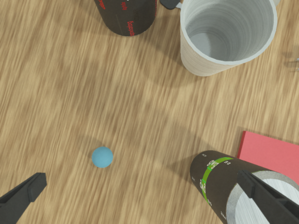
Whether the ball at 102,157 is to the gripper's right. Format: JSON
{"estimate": false}
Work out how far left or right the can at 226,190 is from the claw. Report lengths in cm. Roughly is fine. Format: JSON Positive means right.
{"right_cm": 6}
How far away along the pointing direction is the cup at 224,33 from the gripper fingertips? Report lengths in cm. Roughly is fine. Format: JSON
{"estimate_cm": 16}
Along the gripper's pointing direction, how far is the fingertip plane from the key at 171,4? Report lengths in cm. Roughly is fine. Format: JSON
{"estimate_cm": 20}
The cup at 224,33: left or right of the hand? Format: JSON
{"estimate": "right"}
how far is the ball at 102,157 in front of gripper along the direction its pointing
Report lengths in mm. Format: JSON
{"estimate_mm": 114}
